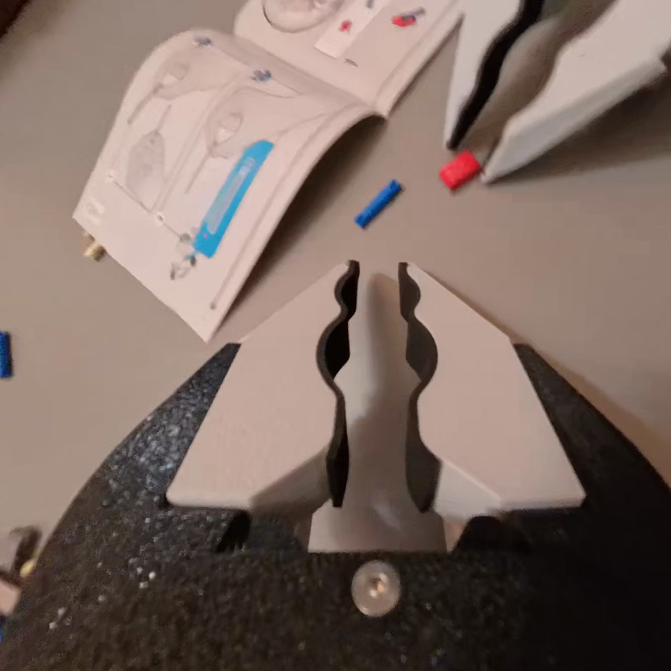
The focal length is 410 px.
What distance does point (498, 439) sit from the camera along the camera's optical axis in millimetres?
72

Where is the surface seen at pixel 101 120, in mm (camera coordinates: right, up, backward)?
(-125, 119, -232)

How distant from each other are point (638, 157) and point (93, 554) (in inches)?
7.47

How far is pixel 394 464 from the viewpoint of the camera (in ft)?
0.483

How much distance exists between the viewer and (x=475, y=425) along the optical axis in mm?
74

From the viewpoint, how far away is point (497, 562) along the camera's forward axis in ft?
0.172

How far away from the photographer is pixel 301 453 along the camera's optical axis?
7.3 centimetres

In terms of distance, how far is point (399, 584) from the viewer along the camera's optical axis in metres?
0.052

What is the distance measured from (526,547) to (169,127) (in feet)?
0.671

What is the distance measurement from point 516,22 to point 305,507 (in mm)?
146

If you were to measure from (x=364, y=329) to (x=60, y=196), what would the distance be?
0.186m

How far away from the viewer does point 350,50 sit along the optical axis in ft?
0.601

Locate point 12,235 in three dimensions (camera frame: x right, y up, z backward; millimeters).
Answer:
(-169, 55, -237)

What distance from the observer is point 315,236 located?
175mm

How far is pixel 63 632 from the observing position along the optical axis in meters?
0.056

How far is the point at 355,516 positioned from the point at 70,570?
0.337 ft

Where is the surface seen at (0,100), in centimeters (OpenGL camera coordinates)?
(-20.0, 14.4, -26.5)
